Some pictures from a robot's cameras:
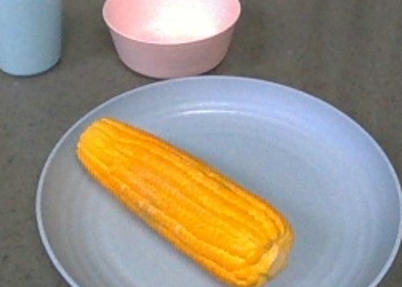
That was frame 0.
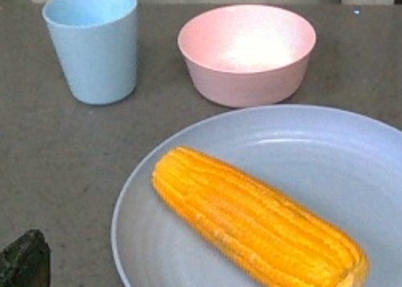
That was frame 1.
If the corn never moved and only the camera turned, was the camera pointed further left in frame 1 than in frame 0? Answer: Yes
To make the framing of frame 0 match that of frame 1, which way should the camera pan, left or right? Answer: Left
